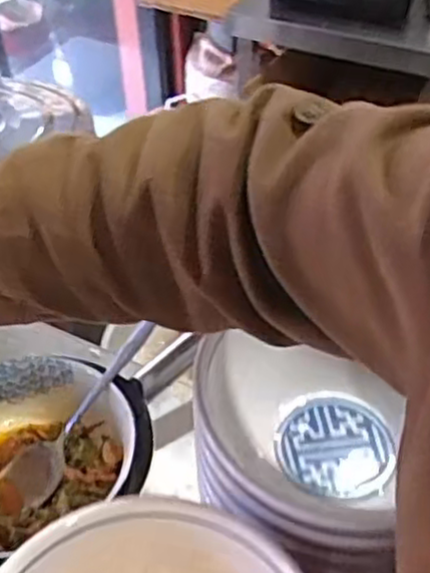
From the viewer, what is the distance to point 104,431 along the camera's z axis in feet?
2.227

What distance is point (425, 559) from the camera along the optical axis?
28.4 cm

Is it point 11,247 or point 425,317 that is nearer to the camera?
point 425,317

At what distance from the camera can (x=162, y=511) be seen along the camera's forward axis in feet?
1.377

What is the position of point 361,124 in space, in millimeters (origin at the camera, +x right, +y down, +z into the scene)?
(66, -72, 330)

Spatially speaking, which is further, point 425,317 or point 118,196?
point 118,196

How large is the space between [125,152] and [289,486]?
25.2 centimetres

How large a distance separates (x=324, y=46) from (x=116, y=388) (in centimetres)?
119.8

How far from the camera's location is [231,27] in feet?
5.718

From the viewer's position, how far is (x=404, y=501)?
0.992 ft

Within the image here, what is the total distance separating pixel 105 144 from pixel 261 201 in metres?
0.103

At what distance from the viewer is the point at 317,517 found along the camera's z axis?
0.479 m

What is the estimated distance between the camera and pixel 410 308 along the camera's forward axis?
0.290 meters

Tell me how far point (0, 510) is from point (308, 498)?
11.48 inches

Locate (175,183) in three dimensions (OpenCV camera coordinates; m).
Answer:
(-0.021, -0.054, 0.384)

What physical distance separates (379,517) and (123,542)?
0.168m

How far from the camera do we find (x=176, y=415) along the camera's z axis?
0.716m

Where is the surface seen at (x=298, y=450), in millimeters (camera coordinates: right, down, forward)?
(59, 117, 513)

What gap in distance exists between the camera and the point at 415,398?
0.294 m

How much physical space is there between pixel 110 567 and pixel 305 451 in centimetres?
15.9
